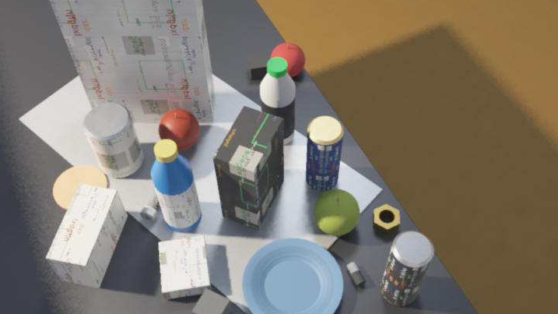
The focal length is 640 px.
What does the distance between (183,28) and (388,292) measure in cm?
47.8

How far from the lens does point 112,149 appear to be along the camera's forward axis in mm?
985

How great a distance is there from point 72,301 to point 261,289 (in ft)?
0.906

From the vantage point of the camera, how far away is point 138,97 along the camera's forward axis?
3.483 feet

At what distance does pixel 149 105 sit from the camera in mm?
1079

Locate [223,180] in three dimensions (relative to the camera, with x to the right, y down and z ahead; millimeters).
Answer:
(-79, 33, 913)

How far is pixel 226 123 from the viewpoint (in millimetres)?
1115

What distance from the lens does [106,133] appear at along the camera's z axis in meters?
0.966

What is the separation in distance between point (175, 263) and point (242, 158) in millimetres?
193

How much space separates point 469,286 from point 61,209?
3.933ft

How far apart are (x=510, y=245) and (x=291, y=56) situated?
41.88 inches

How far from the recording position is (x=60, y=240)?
2.963 feet

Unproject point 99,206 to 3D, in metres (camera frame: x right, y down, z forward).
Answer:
(-0.262, 0.072, 0.935)

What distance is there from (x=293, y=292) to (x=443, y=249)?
1.036 metres

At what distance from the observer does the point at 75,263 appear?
88.3 cm

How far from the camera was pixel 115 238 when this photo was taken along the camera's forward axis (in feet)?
3.203

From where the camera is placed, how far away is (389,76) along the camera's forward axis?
7.361 ft

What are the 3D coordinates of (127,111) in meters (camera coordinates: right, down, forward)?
(-0.234, -0.070, 0.991)
